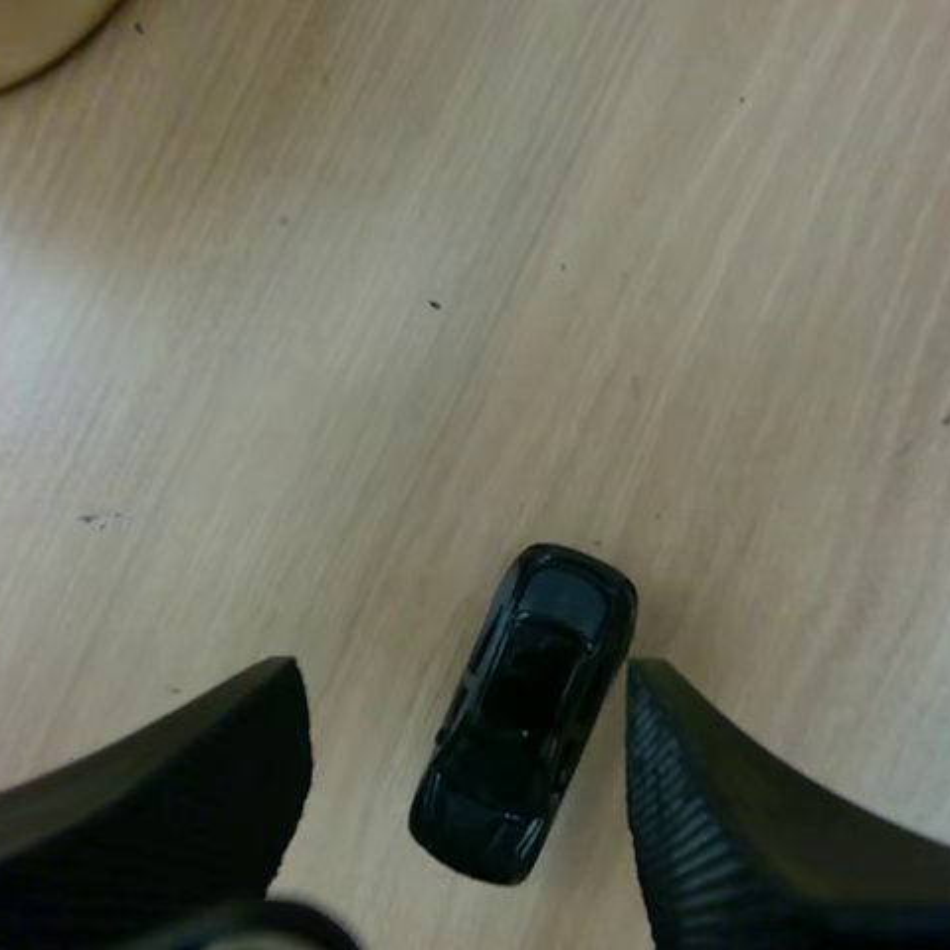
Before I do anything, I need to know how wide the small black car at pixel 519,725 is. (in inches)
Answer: I'd put it at 1.1 inches.
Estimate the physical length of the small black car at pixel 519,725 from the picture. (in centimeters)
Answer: Probably 6.6 centimeters.
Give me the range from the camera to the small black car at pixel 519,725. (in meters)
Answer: Maybe 0.146 meters.
